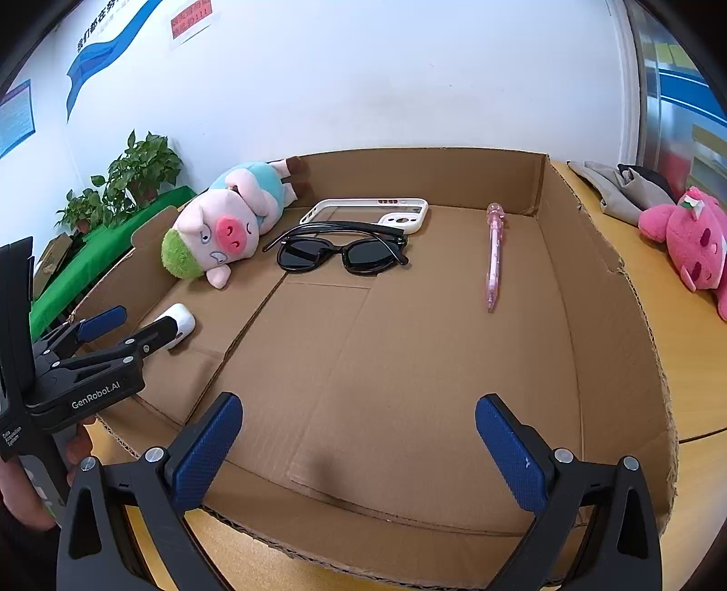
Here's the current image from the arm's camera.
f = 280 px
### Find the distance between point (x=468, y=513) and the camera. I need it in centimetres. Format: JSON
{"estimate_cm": 10.8}

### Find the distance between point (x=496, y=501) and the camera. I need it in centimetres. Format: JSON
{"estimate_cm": 10.8}

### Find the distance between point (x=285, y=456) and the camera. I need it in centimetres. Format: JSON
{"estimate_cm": 14.8}

